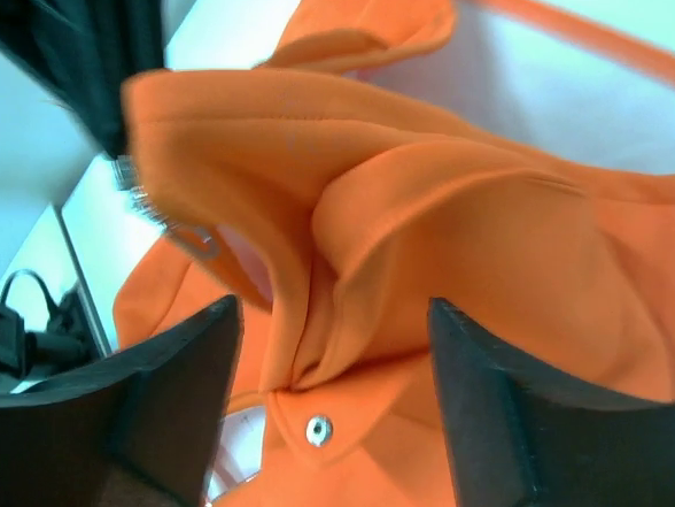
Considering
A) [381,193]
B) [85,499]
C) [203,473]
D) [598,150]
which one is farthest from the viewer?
[598,150]

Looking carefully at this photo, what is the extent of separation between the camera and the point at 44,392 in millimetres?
72

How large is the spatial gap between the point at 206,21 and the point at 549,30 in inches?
18.85

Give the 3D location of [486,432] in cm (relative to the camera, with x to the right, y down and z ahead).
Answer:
(2.9, 3.4, 8.5)

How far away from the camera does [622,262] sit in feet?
0.785

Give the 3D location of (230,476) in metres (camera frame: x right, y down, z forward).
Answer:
(-0.096, 0.198, 0.404)

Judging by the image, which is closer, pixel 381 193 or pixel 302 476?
pixel 381 193

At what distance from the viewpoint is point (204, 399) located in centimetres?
11.4

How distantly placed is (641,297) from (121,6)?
25.9cm

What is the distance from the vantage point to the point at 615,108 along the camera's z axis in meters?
0.295

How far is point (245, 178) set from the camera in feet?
0.483

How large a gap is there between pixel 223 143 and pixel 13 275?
80.6cm

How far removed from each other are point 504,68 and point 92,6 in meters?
0.311

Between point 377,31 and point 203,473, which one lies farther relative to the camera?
point 377,31

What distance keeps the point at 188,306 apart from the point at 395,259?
333 millimetres

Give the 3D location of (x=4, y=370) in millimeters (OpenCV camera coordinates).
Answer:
(-359, 126, 492)

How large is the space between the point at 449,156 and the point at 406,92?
0.265m

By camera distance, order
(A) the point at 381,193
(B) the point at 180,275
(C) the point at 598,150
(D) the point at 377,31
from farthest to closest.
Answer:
1. (B) the point at 180,275
2. (D) the point at 377,31
3. (C) the point at 598,150
4. (A) the point at 381,193

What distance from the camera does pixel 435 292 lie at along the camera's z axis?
0.197 meters

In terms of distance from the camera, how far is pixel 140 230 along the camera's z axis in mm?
591

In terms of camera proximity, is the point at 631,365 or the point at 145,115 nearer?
the point at 145,115

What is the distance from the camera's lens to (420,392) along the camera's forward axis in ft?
0.884

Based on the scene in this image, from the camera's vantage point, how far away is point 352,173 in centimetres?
15.6
